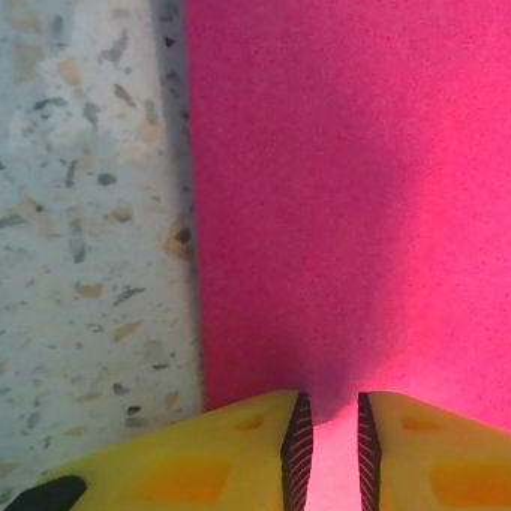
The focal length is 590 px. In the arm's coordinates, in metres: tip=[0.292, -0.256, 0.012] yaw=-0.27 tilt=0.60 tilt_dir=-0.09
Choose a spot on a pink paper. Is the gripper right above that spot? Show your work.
Pink paper: at (424, 23)
Going straight down, the gripper lands at: (319, 404)
Offset right in the image ≈ 0.018 m
Offset up in the image ≈ 0.059 m
Image right, in the arm's axes = (cos(yaw), sin(yaw)) = (cos(-0.27), sin(-0.27)) = (0.964, -0.267)
Image up, in the arm's axes = (-sin(yaw), cos(yaw)) = (0.267, 0.964)
Move = offset right × image right + offset up × image up = 0.018 × (0.964, -0.267) + 0.059 × (0.267, 0.964) = (0.033, 0.052) m
Target = tip + move = (0.292, -0.256) + (0.033, 0.052) = (0.325, -0.204) m
Distance to move = √(0.033² + 0.052²) = 0.062 m
Lined up (within 0.02 m)? 0.062 ≥ 0.02, so no
